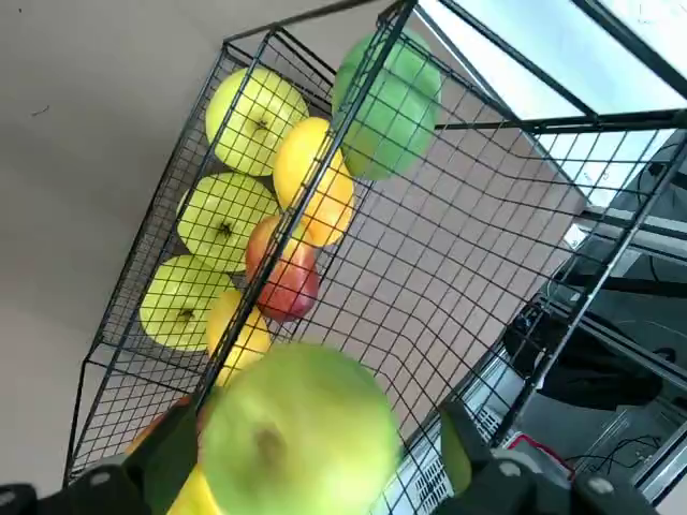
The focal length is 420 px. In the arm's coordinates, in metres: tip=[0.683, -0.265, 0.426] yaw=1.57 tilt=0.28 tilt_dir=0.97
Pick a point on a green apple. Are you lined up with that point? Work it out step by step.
Green apple: pixel (301, 433)
Where the gripper would land: (322, 404)
Offset right in the image ≈ -0.009 m
Offset up in the image ≈ -0.002 m
Image right, in the arm's axes = (cos(yaw), sin(yaw)) = (cos(1.57), sin(1.57)) = (0.001, 1.000)
Image up, in the arm's axes = (-sin(yaw), cos(yaw)) = (-1.000, 0.001)
Move = offset right · image right + offset up · image up = -0.009 · (0.001, 1.000) + (-0.002) · (-1.000, 0.001) = (0.002, -0.009) m
Target = tip + move = (0.683, -0.265) + (0.002, -0.009) = (0.685, -0.274) m
Length of the move = √(0.002² + (-0.009)²) = 0.009 m
Lined up (within 0.02 m)? 0.009 < 0.02, so yes
